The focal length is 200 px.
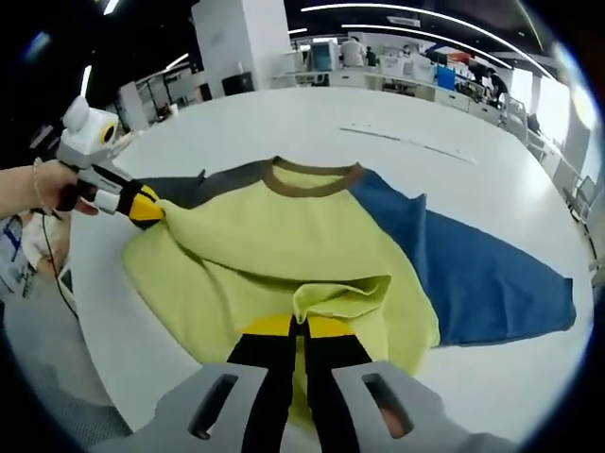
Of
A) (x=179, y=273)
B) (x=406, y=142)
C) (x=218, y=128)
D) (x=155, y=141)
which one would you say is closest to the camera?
(x=179, y=273)

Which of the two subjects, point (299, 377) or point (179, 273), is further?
point (179, 273)

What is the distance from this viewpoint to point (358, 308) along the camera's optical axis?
0.127 m

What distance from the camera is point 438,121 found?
1.358ft

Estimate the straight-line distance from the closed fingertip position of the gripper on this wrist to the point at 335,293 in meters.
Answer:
0.020

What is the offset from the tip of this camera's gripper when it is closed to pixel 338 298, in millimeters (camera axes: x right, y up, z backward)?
(18, 3, -10)

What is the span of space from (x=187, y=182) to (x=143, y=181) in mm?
186

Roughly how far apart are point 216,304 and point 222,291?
0.044 ft

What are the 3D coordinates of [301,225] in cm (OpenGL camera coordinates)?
(0.2, 0.3, -20.1)

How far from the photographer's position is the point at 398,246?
0.163 meters

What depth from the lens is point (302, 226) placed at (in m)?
0.198

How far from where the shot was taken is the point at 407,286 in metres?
0.137

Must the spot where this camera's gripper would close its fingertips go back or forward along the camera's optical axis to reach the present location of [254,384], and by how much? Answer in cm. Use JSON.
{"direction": "back", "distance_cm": 7.8}

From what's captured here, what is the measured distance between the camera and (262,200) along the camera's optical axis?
23.5cm

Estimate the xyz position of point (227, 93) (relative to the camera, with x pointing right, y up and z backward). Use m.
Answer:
(-0.941, 1.770, -2.093)

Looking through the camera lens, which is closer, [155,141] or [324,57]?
[155,141]

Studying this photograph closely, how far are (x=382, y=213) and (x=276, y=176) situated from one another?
0.147 meters

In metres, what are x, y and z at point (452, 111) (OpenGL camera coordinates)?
(0.601, 0.455, -0.509)

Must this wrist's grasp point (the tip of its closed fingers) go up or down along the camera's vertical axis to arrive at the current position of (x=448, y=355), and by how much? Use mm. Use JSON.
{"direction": "down", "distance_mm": 42}

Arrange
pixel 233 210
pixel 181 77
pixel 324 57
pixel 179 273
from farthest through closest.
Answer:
1. pixel 181 77
2. pixel 324 57
3. pixel 233 210
4. pixel 179 273

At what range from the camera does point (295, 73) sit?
1.887m

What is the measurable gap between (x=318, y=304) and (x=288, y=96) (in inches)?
31.52

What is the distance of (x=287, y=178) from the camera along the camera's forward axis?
0.847 feet

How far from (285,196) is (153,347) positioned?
0.220 metres

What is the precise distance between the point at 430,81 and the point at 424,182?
221.2 centimetres

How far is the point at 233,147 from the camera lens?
0.373 m

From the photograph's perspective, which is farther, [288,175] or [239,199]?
[288,175]
